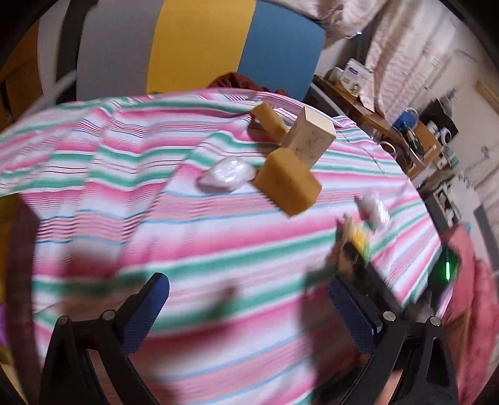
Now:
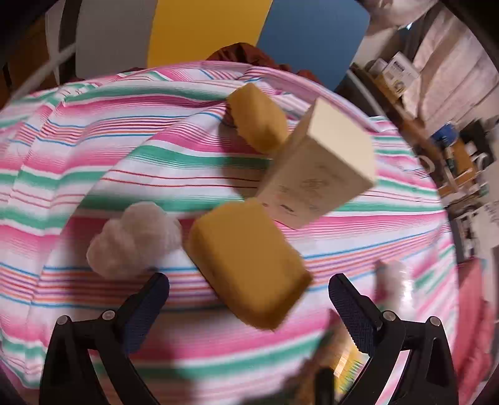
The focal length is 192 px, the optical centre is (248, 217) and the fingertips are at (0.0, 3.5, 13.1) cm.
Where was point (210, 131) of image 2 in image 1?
[243, 131]
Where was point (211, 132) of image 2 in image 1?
[244, 131]
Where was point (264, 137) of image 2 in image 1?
[278, 130]
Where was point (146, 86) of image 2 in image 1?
[196, 102]
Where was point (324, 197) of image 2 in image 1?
[315, 149]
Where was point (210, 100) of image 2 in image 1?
[238, 113]
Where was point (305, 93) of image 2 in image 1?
[288, 106]
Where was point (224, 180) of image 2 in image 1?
[260, 153]
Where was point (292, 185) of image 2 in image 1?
[300, 145]
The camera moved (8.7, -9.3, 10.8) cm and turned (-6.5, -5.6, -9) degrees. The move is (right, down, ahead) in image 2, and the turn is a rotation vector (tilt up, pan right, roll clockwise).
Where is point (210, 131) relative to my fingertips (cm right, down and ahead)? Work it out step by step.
In image 1: (243, 131)
Lens distortion: too large to triangulate
Depth by eye ≈ 17.5 cm
Right of the camera ≈ -3.8 cm
Down from the camera ≈ -8.6 cm
Offset = (right, down, depth) − fingertips = (-3.8, -8.6, 17.5) − (0.0, 3.5, 13.1) = (-3.8, -12.1, 4.4) cm
Between the fingers? no
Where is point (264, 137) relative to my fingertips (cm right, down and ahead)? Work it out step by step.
In image 1: (278, 130)
Lens distortion: too large to triangulate
Depth by eye ≈ 15.3 cm
Right of the camera ≈ 1.4 cm
Down from the camera ≈ -6.9 cm
Offset = (right, down, depth) − fingertips = (1.4, -6.9, 15.3) − (0.0, 3.5, 13.1) = (1.4, -10.4, 2.2) cm
Between the fingers? no
